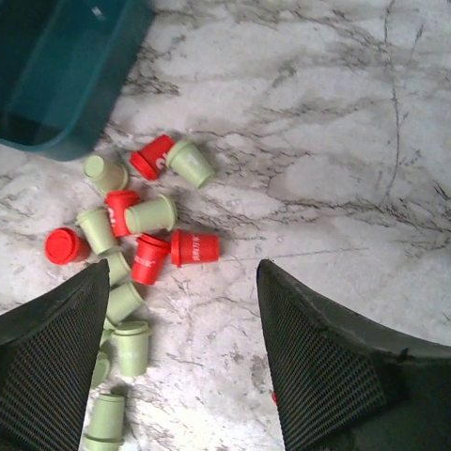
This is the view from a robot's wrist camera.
Relative to the gripper, how far over to the left or right is the dark teal storage basket near column 38, row 89 (inches)? Say it as you would aloud.
Left: seven inches

In gripper-forward terms, how far away is the dark teal storage basket near column 38, row 89 from the tips (inches)? Say it as you would aloud.
Thirteen inches

